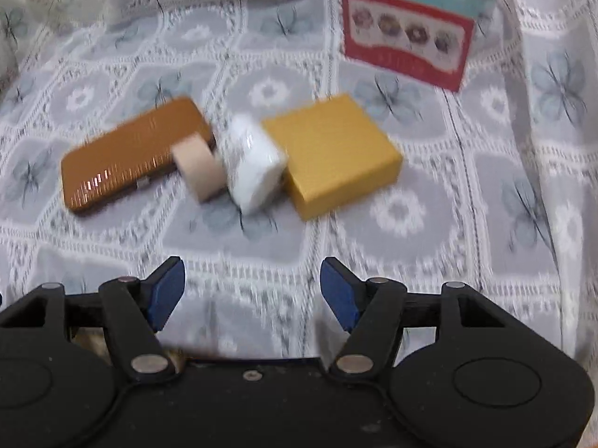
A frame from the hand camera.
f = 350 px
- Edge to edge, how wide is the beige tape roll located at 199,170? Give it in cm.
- 3.1cm.
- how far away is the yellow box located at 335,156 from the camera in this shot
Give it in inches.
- 9.9in.
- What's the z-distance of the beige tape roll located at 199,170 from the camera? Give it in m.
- 0.256m.
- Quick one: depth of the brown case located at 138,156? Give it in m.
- 0.301m.
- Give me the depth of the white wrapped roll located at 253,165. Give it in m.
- 0.244m.
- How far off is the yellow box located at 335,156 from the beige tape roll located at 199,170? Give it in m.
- 0.100m.
